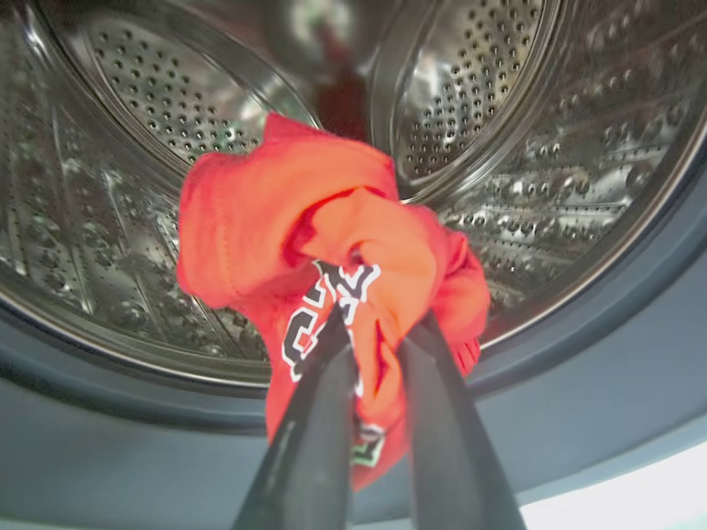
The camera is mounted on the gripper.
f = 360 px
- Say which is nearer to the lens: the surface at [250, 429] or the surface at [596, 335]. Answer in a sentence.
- Between the surface at [250, 429] and the surface at [596, 335], the one more in the foreground is the surface at [596, 335].
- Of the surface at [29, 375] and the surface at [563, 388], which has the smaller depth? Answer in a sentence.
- Depth-wise, of the surface at [29, 375] and the surface at [563, 388], the nearer is the surface at [29, 375].
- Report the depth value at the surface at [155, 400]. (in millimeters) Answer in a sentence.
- The surface at [155, 400] appears at a camera distance of 200 mm.
